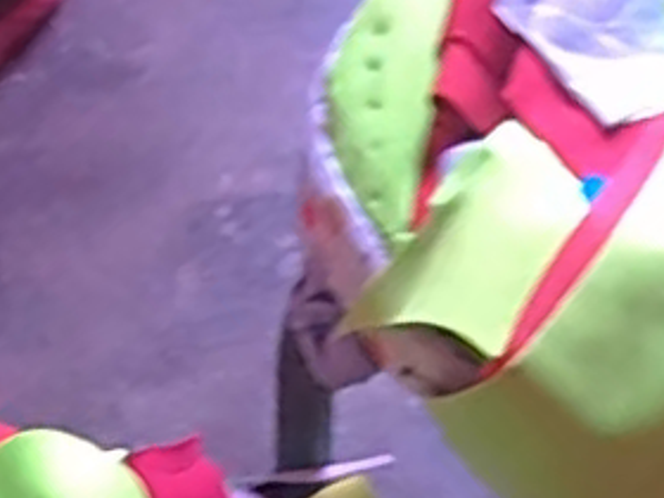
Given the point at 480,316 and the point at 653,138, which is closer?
the point at 480,316

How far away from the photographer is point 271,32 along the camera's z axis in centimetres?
111.0

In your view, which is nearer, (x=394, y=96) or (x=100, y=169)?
(x=394, y=96)

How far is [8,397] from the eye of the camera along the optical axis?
91.6cm

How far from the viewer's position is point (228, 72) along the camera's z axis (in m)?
1.09

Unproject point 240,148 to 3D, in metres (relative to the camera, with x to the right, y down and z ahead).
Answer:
(-0.070, -0.077, 1.034)

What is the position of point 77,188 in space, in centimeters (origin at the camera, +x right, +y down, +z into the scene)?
(-19.6, -4.6, 102.5)

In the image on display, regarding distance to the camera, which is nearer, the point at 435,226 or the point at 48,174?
the point at 435,226

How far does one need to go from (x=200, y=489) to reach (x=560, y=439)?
0.540 feet

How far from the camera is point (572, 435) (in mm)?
422

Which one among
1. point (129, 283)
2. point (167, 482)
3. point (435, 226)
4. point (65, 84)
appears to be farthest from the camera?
point (65, 84)

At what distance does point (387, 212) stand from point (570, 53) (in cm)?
8.8

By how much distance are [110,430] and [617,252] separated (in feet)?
1.77

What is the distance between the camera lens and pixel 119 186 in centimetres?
102.7

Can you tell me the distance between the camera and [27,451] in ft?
1.71

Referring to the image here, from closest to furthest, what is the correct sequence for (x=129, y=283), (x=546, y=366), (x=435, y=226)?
(x=546, y=366) < (x=435, y=226) < (x=129, y=283)

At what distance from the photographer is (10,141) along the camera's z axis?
3.464 feet

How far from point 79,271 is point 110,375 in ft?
0.31

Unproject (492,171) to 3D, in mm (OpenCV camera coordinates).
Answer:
(55, -26, 467)

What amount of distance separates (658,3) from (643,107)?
50 millimetres

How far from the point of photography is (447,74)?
500mm

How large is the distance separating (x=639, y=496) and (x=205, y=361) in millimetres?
542

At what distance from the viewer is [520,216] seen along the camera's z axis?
0.45 meters
